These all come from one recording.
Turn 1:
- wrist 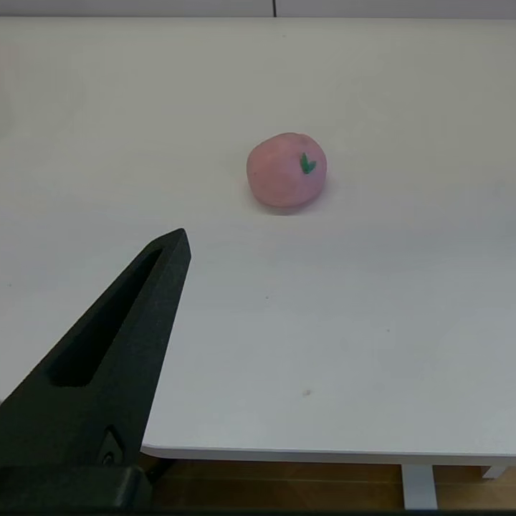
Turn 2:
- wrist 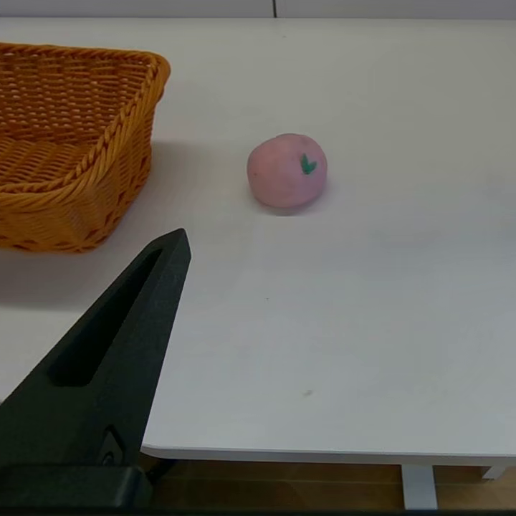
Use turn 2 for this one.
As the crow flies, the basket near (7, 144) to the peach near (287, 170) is 27.1 cm.
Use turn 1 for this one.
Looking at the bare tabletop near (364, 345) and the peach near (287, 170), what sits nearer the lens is the bare tabletop.
